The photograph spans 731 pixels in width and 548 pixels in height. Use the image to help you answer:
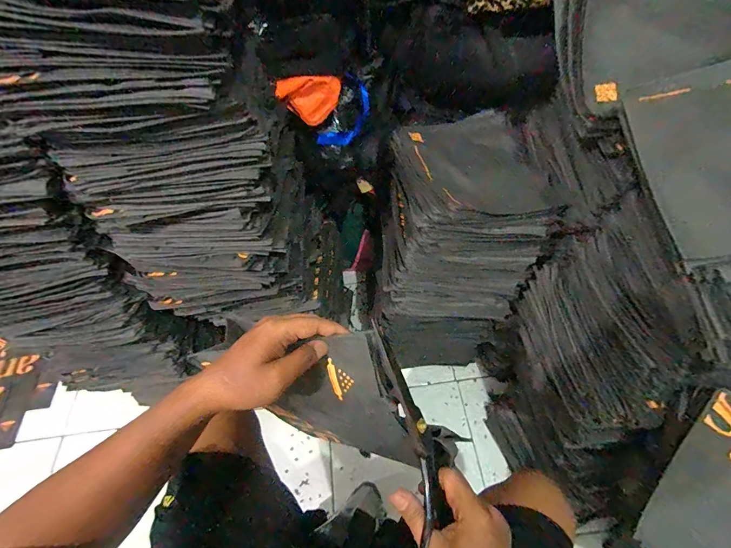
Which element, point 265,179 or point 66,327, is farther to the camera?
point 66,327

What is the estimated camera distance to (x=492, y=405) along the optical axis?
3.354 feet

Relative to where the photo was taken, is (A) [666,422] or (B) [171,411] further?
(A) [666,422]

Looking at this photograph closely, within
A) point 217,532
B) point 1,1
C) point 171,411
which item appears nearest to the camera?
point 171,411

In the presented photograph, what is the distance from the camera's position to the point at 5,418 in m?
1.140

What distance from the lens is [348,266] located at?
123.7 centimetres

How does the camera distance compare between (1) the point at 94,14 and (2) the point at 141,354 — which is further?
(2) the point at 141,354

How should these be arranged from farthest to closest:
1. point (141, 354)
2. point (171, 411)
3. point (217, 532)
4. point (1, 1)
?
1. point (141, 354)
2. point (217, 532)
3. point (1, 1)
4. point (171, 411)

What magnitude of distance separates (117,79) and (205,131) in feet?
0.347

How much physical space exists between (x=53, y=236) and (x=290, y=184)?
405 millimetres

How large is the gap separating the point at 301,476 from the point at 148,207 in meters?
0.801

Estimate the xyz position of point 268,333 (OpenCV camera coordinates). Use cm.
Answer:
(-8.7, 5.3, 30.8)

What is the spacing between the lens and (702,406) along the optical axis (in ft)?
1.854

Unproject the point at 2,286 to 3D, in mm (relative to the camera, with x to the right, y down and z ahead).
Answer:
(-637, 21, 604)

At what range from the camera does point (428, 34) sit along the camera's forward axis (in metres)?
0.734

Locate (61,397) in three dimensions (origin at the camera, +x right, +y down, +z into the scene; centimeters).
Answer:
(-103.6, 42.1, 117.1)

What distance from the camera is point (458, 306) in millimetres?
843

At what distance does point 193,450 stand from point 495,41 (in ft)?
3.096

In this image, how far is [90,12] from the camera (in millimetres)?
368

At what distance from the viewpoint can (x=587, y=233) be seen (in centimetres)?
70.5

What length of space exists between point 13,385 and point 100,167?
4.039ft

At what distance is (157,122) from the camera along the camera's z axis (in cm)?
46.0

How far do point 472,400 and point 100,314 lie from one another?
3.200 ft
